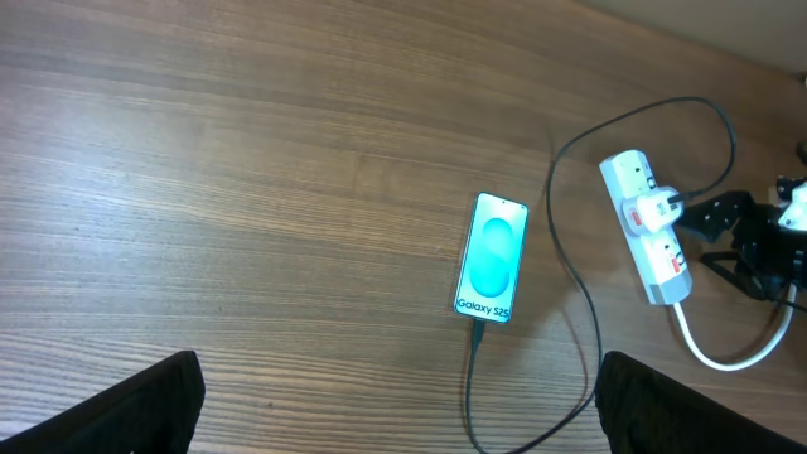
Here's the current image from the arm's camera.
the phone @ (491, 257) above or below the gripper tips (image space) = above
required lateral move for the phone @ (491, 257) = right
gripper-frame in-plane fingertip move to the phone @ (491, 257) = 10.2 cm to the right, then 17.1 cm down
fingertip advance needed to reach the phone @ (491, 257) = 34.7 cm
